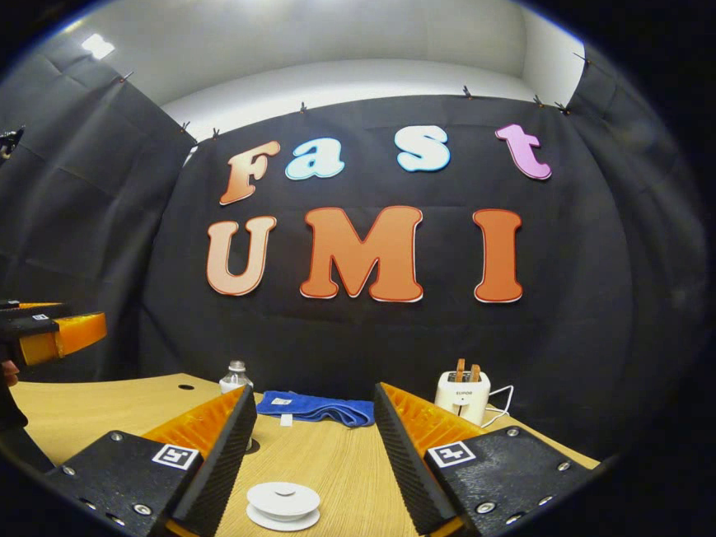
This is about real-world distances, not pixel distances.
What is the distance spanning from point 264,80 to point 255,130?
875 millimetres

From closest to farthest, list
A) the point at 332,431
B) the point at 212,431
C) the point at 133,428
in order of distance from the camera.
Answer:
1. the point at 212,431
2. the point at 133,428
3. the point at 332,431

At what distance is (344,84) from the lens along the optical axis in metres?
1.26

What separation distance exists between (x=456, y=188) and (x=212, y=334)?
38.24 inches

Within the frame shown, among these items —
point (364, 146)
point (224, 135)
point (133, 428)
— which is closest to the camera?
point (133, 428)

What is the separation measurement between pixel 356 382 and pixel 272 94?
1.92m

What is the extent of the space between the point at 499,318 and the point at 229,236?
3.050ft

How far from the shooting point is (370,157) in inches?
34.70

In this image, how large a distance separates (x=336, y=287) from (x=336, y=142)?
676 millimetres

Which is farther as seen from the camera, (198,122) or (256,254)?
(198,122)

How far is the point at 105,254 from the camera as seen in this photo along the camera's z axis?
2.155ft

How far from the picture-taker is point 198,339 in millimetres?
766

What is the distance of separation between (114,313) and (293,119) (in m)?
1.31

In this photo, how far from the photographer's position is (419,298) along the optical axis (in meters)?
0.68

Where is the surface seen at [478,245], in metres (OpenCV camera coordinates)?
(0.341, -0.071, 0.679)

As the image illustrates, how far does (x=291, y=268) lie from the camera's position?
77.9 cm

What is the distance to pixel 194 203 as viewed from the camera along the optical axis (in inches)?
39.14

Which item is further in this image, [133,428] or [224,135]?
[224,135]

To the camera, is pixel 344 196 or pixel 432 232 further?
pixel 344 196

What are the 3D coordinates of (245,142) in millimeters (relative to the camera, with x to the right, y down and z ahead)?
(-545, -741, 1106)

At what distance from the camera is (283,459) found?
33.9 centimetres

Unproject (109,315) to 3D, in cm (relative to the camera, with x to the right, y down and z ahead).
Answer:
(-91.7, 20.1, 63.2)

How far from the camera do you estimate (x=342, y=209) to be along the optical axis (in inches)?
31.89
